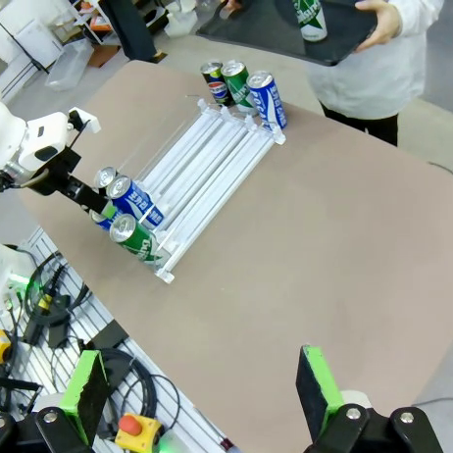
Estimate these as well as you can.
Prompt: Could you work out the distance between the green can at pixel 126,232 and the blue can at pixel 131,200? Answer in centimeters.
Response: 8.7 cm.

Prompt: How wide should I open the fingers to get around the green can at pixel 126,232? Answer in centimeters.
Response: 4.5 cm.

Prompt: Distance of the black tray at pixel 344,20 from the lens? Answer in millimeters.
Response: 550 mm.

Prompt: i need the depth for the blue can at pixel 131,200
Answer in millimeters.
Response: 635 mm.

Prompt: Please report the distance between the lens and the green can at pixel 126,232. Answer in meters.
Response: 0.573 m.

